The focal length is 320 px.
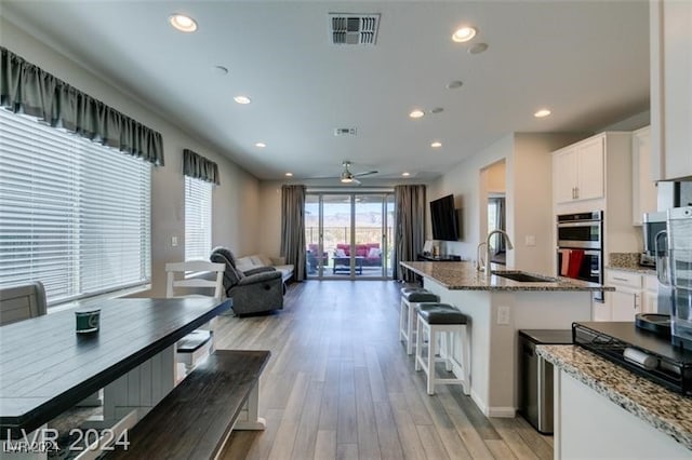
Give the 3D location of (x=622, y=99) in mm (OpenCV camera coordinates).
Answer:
(2968, -1400, 3432)

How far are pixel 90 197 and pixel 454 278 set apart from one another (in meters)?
3.35

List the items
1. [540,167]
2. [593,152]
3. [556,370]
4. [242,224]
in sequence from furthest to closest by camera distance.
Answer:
[242,224], [540,167], [593,152], [556,370]

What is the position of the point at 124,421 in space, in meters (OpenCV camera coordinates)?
(-1.03, 0.89, 1.48)

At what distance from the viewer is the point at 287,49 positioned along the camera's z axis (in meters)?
2.45

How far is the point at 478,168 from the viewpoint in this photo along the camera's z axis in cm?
575

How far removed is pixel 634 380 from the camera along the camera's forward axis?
81cm

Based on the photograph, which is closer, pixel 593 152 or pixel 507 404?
pixel 507 404

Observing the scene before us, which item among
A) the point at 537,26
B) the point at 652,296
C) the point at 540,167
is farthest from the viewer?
the point at 540,167

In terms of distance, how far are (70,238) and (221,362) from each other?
74.3 inches

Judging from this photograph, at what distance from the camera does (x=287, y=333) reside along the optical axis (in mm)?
4164

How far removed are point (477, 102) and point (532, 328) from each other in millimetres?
2417

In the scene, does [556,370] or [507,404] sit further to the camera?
[507,404]

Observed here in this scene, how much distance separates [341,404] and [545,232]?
3.83 meters

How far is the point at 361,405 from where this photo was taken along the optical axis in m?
2.41

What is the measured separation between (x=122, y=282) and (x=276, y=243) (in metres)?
5.32

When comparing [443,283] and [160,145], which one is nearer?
[443,283]

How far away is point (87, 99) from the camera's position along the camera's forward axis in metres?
2.74

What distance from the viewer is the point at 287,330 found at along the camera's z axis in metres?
4.25

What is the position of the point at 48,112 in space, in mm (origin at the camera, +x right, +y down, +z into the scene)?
(-2213, -872, 2373)

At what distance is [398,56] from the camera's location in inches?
101

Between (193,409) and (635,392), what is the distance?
1.65 m

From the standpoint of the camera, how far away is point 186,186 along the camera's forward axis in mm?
4707
